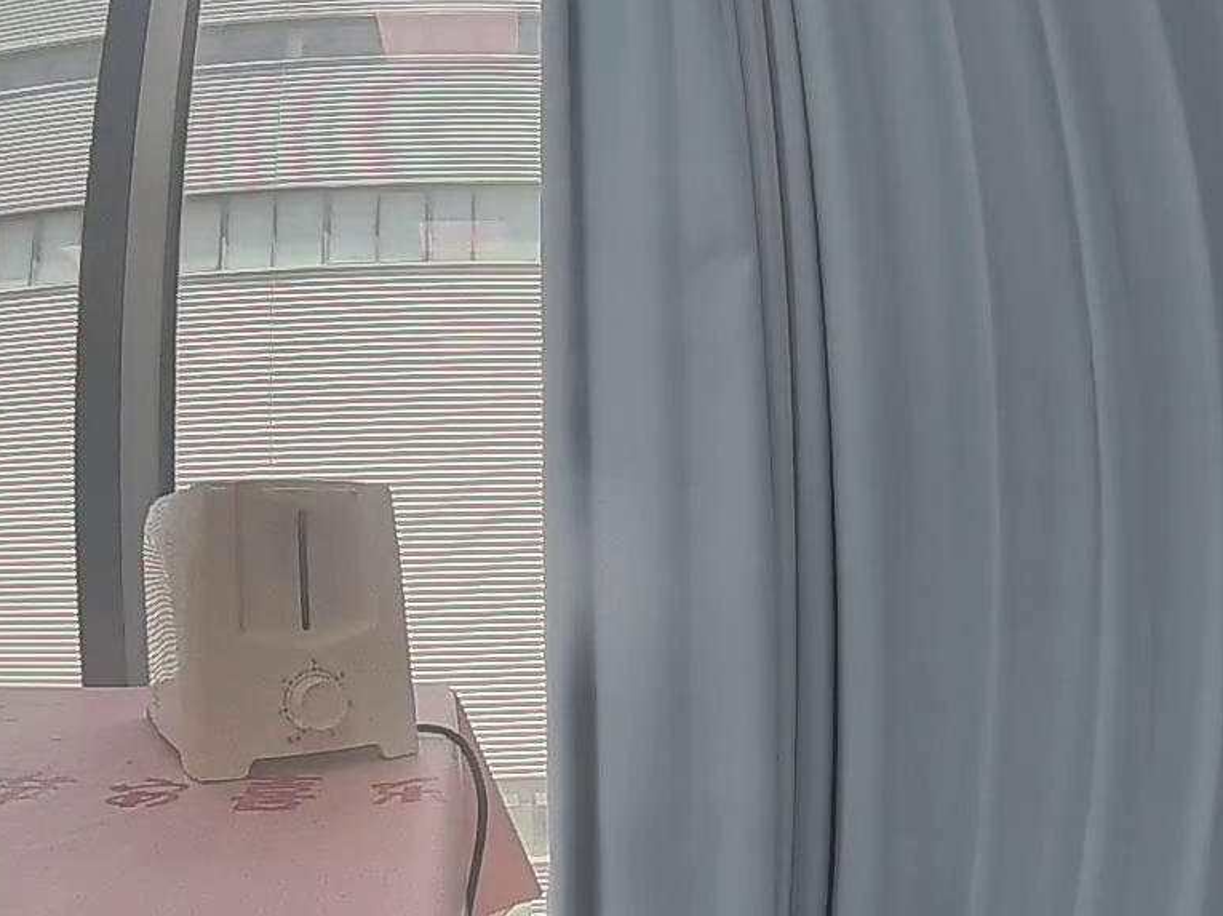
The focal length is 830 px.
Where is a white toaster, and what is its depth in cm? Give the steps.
Position in the image: (275, 606)
Opposite edges: (261, 480), (286, 757)
Apparent span = sqrt((286 - 261)^2 + (757 - 480)^2) = 278 px
Physical span: about 15.2 cm
Depth = focal length * physical span / apparent span = 830 * 15.2 / 278 = 45.4 cm
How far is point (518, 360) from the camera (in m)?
1.067
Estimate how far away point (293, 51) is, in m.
1.042
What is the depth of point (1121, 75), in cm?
92.5
